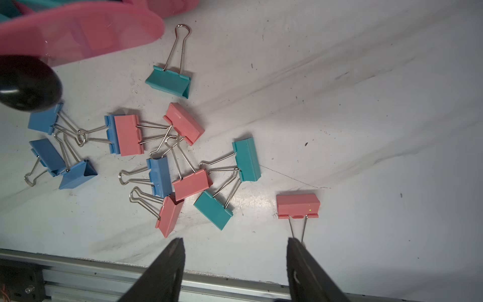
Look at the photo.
**Sanity check: how long is the pink clip at (178, 117) really? A rough figure will do.**
2 in

**Please work out how wide the pink clip at (178, 117) is. A rough figure will do.**
1 in

**Taking depth into account, what's the distance between the teal binder clip at (166, 81) and the salmon-pink clip at (190, 185)? A rough figure will do.**
5 in

